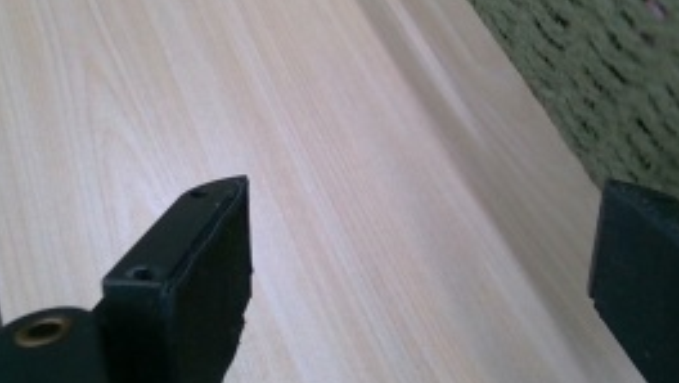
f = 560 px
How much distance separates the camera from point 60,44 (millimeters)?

287

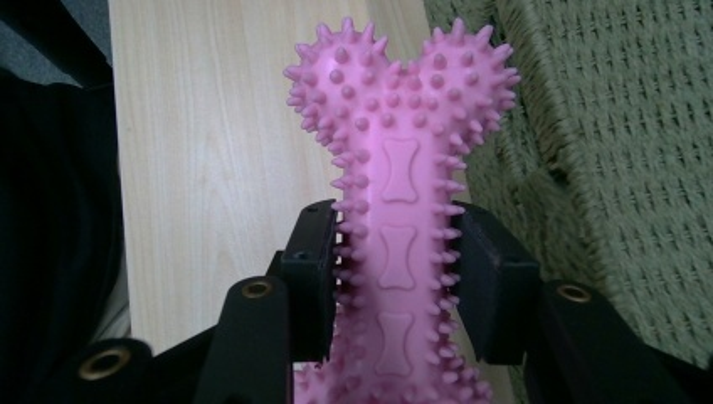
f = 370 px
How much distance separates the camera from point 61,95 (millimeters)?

367

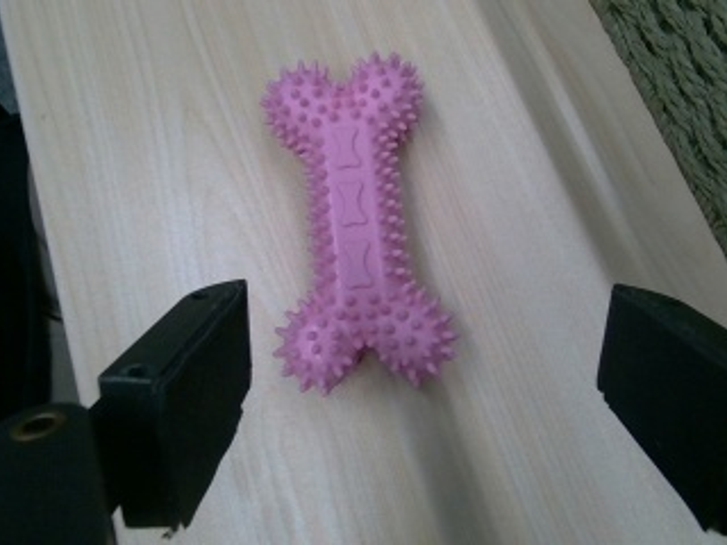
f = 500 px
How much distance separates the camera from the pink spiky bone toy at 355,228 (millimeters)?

162

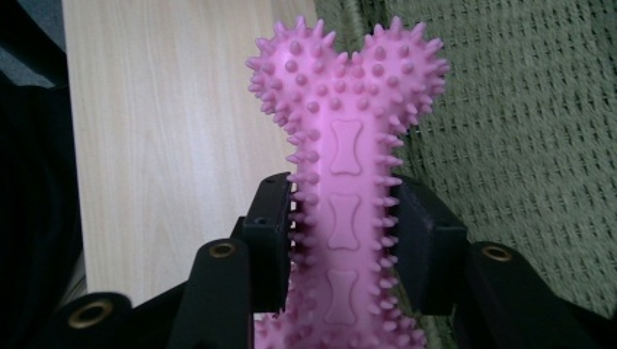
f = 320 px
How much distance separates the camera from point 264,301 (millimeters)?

71

